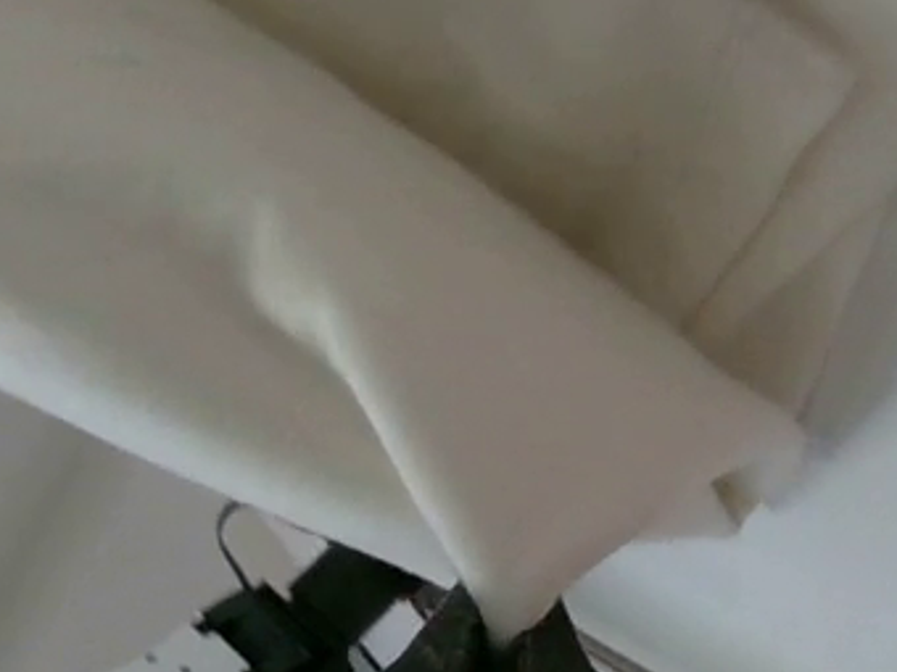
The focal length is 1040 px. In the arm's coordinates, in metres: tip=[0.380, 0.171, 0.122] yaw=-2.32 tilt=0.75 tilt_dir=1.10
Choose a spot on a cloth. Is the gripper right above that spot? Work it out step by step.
Cloth: pixel (344, 278)
Going straight down, the gripper lands at: (602, 494)
Error right in the picture ~ -0.049 m
Error up in the picture ~ 0.015 m
Picture right, in the arm's axes = (cos(yaw), sin(yaw)) = (cos(-2.32), sin(-2.32)) = (-0.681, -0.732)
Picture up, in the arm's axes = (-sin(yaw), cos(yaw)) = (0.732, -0.681)
Move = error right * picture right + error up * picture up = -0.049 * (-0.681, -0.732) + 0.015 * (0.732, -0.681) = (0.044, 0.026) m
Goal = tip + move = (0.380, 0.171) + (0.044, 0.026) = (0.424, 0.197) m
Distance to move = sqrt(0.044**2 + 0.026**2) = 0.051 m
Lined up (within 0.02 m)? 0.051 >= 0.02, so no
